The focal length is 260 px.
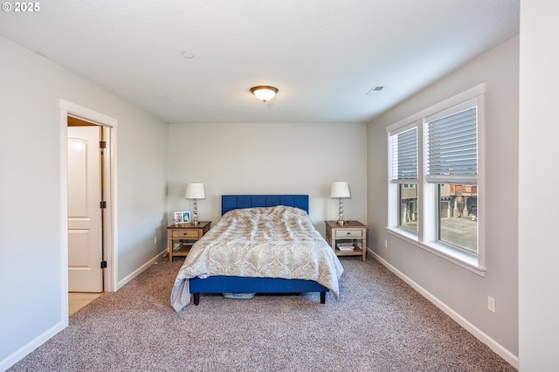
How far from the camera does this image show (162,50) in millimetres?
2131

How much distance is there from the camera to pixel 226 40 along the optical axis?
1.98 meters

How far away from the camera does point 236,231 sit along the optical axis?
364cm

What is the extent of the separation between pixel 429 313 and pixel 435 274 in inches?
16.4

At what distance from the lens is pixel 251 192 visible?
4957 mm

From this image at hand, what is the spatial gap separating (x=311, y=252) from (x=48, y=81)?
9.61ft

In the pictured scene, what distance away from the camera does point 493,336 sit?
6.75 feet

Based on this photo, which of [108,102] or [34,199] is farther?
[108,102]

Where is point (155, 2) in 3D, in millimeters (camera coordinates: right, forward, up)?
(-738, 1548, 1089)

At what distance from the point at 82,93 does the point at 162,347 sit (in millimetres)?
2576

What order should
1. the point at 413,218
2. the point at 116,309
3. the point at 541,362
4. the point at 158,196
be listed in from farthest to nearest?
the point at 158,196, the point at 413,218, the point at 116,309, the point at 541,362

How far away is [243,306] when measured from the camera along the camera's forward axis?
9.30 feet

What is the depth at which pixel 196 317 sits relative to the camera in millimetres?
2600

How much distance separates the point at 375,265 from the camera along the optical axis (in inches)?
161

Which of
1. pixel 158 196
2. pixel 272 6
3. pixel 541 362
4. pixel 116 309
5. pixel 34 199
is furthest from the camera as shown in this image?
pixel 158 196

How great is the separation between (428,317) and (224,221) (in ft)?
9.77

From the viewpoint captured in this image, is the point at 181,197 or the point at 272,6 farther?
the point at 181,197

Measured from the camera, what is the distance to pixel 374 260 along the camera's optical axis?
4.36 m

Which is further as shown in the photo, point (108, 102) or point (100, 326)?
point (108, 102)

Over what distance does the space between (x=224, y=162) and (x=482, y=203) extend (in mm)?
3945

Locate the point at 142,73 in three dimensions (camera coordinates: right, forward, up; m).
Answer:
(-1.37, 2.61, 1.12)

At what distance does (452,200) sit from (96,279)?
423cm

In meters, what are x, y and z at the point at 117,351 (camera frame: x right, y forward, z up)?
(-1.30, 2.09, -1.32)
